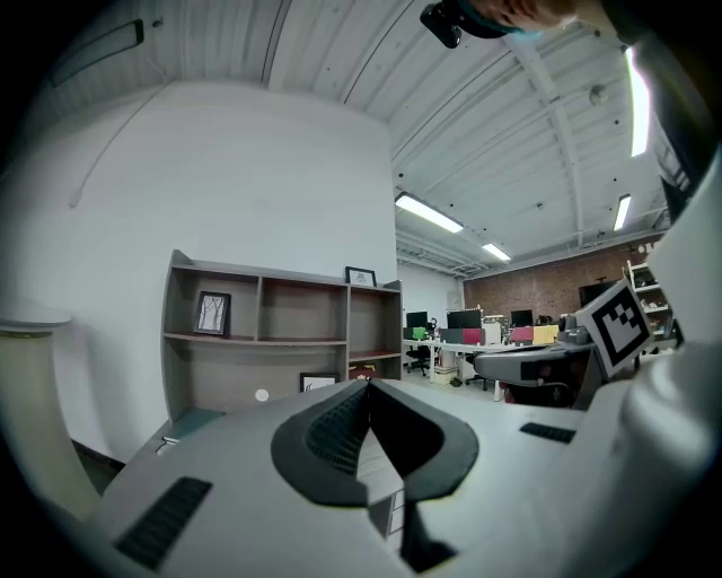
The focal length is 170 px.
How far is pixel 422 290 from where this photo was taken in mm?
4625

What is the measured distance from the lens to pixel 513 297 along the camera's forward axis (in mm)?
3716

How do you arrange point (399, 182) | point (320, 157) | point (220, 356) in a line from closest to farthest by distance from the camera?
point (220, 356) → point (320, 157) → point (399, 182)

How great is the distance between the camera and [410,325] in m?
3.56

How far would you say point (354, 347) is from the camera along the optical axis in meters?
0.73

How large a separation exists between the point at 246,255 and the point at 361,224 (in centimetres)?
56.5

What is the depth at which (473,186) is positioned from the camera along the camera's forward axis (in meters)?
1.86

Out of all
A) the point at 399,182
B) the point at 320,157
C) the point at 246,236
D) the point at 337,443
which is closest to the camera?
the point at 337,443

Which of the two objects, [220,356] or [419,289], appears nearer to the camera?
[220,356]

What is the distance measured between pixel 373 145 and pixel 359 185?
1.634 feet

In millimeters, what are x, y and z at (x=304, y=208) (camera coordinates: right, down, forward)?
(-274, -387, 721)

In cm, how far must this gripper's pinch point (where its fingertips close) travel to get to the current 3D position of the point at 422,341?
319.1

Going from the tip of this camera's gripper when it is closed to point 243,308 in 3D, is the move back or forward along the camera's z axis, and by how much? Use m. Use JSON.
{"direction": "forward", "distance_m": 0.445}

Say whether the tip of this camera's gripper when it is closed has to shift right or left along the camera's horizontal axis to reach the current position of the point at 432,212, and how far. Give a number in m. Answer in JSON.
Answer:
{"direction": "right", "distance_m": 0.841}

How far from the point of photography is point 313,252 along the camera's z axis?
71.5 centimetres

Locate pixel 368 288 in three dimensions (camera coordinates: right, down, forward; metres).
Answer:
(0.020, -0.013, 0.666)

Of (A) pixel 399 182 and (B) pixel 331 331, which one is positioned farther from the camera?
(A) pixel 399 182

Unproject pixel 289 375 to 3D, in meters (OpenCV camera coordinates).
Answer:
(-0.287, 0.325, 0.594)

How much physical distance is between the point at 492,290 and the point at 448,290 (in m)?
1.34

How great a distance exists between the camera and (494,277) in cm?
423.0

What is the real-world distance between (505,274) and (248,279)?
5.58m

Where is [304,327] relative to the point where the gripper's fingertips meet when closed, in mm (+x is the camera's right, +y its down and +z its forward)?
(-244, 91, 540)

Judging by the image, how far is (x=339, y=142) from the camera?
2.887 ft

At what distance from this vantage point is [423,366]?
11.278 feet

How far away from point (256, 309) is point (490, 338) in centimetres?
264.8

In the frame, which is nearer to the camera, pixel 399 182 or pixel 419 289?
pixel 399 182

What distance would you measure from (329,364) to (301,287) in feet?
1.11
